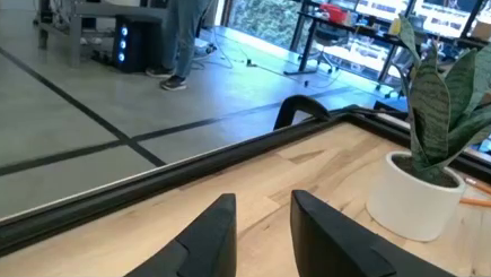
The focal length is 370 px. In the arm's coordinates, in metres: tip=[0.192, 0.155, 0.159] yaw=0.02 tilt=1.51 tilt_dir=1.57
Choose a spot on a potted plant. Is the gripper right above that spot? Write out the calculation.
Potted plant: pixel (417, 192)
Where the gripper would land: below the image
Gap right in the image ≈ 0.237 m
Gap up in the image ≈ 0.271 m
Image right, in the arm's axes = (cos(yaw), sin(yaw)) = (cos(0.02), sin(0.02)) = (1.000, 0.020)
Image up, in the arm's axes = (-sin(yaw), cos(yaw)) = (-0.020, 1.000)
Move = gap right × image right + gap up × image up = 0.237 × (1.000, 0.020) + 0.271 × (-0.020, 1.000) = (0.232, 0.276) m
Goal = tip + move = (0.192, 0.155) + (0.232, 0.276) = (0.424, 0.431) m
Length of the move = √(0.232² + 0.276²) = 0.361 m
Lined up (within 0.02 m)? 0.361 ≥ 0.02, so no
